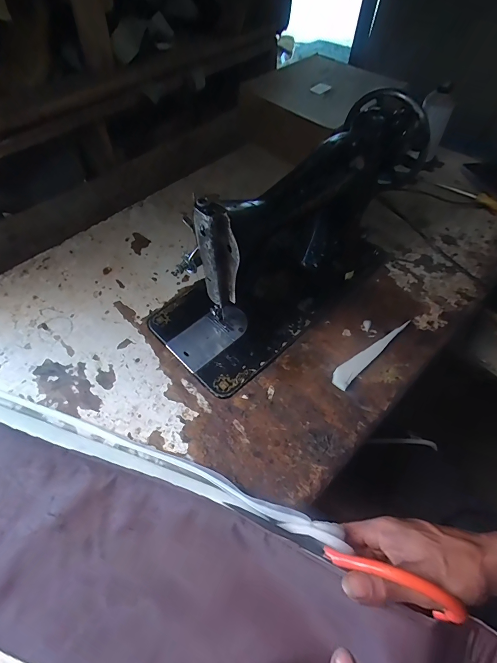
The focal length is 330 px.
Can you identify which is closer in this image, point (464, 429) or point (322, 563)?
point (322, 563)

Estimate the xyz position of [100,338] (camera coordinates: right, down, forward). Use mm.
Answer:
(-212, 10, 478)

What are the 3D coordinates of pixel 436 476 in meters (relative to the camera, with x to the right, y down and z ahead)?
(0.633, 0.488, 1.124)

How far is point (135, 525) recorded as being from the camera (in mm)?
333

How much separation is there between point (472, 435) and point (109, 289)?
123.4cm

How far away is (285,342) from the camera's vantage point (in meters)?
0.470

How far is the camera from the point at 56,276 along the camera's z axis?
21.48 inches

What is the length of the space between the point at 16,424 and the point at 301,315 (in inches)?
15.28

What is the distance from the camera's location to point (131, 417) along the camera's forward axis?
1.351 ft

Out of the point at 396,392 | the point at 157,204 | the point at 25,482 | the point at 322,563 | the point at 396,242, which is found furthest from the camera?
the point at 157,204

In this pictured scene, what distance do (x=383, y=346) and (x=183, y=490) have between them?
1.028ft

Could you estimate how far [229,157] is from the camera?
72.7 cm

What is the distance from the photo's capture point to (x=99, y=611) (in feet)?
0.974

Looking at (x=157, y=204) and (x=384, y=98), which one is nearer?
(x=384, y=98)

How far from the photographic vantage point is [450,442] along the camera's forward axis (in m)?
1.156

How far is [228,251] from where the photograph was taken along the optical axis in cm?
36.1

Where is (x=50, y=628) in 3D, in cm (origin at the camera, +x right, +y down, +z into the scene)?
(-17.0, 25.6, 28.8)

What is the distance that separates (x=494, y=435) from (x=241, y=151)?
1.196 m

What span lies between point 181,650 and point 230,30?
1.136m

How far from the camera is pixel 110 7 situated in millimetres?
549

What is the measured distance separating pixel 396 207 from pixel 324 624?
59.1 centimetres

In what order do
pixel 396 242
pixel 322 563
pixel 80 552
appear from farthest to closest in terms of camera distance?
pixel 396 242 > pixel 80 552 > pixel 322 563

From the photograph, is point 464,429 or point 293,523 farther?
point 464,429
